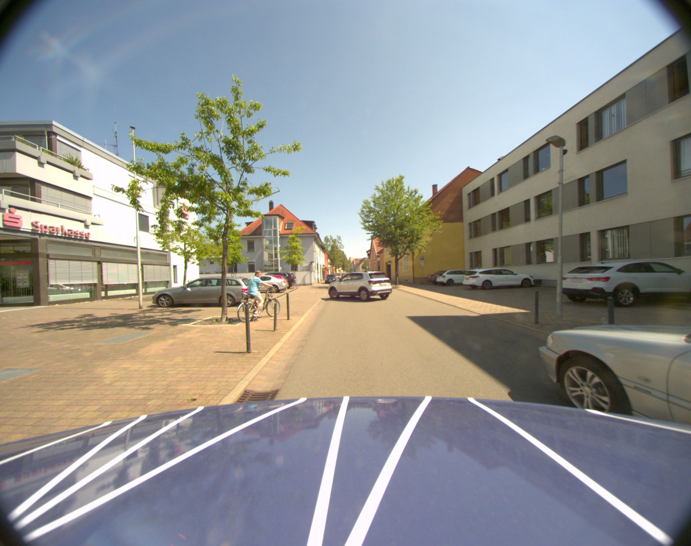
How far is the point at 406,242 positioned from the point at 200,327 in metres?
23.5

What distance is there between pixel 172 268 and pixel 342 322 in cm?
1929

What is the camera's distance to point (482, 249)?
2457cm

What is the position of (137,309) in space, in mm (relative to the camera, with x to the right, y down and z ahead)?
(-9863, 1594, 11425)

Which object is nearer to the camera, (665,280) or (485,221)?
(665,280)

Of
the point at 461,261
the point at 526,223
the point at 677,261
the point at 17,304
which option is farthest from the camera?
the point at 461,261

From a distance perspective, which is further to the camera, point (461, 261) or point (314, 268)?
point (314, 268)

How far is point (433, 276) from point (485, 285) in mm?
7716

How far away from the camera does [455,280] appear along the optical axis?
21.7 meters

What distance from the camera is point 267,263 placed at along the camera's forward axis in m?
34.8

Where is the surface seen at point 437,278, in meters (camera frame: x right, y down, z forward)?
(8.60, 0.30, 23.03)

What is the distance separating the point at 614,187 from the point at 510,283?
23.4 ft

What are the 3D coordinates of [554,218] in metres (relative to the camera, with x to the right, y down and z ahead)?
(13.79, -3.79, 16.12)

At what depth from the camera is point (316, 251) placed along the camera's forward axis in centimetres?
3545

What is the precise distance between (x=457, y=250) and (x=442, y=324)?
23.5 meters

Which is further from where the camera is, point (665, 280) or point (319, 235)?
point (319, 235)

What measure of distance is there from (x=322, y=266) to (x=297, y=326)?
41.9 m

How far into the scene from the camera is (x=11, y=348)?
5669mm

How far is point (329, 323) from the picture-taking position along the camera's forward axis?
26.9 feet

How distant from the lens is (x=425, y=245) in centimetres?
2815

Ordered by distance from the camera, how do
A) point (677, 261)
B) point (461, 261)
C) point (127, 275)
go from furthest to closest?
point (461, 261), point (127, 275), point (677, 261)

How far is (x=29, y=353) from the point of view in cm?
532

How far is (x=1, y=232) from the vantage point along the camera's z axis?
10.2 metres
